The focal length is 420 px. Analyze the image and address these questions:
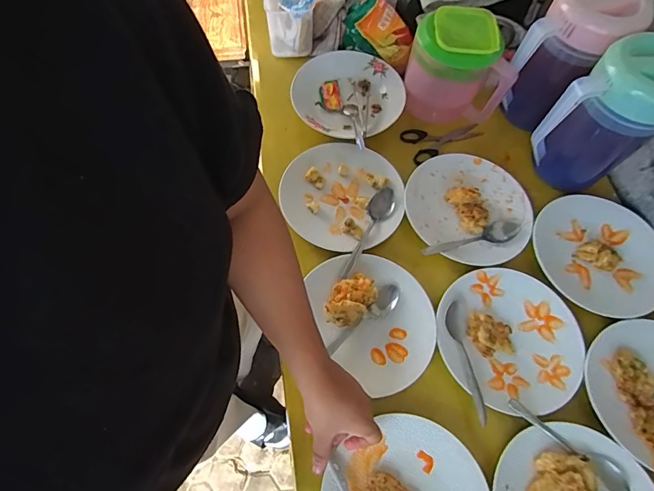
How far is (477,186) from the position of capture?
0.731 m

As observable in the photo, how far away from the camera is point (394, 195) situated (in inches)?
26.88

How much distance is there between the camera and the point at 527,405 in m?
0.591

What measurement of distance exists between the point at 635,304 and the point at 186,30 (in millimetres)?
719

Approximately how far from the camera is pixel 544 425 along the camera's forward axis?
57.5 centimetres

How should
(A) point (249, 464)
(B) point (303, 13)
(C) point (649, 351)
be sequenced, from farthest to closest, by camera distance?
1. (A) point (249, 464)
2. (B) point (303, 13)
3. (C) point (649, 351)

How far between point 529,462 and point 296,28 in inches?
31.02

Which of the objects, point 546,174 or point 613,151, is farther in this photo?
point 546,174

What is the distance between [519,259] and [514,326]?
105mm

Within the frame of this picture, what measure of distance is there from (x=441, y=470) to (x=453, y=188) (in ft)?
1.366

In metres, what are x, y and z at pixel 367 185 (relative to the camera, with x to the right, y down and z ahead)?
(0.066, -0.101, 0.707)

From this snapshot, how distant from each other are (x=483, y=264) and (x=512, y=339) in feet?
0.379

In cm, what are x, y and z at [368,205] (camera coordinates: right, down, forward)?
(6.6, -6.6, 69.1)

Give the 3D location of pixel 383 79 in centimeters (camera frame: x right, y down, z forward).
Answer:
(10.4, -31.2, 79.7)

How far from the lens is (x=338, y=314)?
23.45 inches

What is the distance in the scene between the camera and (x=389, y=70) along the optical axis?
0.790 metres

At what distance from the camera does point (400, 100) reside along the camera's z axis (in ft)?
2.549

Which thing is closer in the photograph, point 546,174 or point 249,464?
point 546,174

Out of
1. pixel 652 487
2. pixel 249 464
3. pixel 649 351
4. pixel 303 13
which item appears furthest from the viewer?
pixel 249 464

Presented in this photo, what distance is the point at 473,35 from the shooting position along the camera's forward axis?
66.8 cm

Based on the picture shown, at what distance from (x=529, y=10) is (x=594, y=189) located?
41.3 cm

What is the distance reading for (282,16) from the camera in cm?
77.8

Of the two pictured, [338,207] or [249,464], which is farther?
[249,464]
